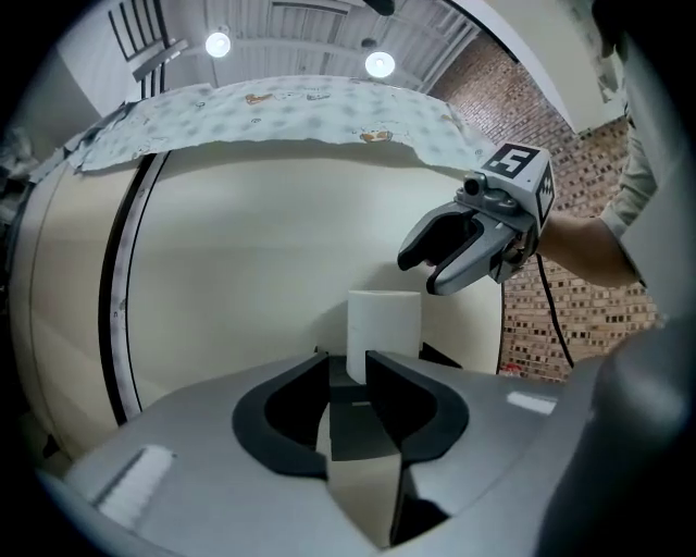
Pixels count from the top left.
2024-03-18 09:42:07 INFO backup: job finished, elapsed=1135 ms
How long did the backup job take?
1135 ms

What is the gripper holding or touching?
A white cylinder that looks like a paper roll is between its jaws.

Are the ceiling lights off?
No, they're on.

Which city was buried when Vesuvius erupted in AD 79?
Pompeii was buried by the eruption, along with nearby towns such as Herculaneum.

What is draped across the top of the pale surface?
A light patterned cloth

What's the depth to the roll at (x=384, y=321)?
Estimated at 6.4 inches.

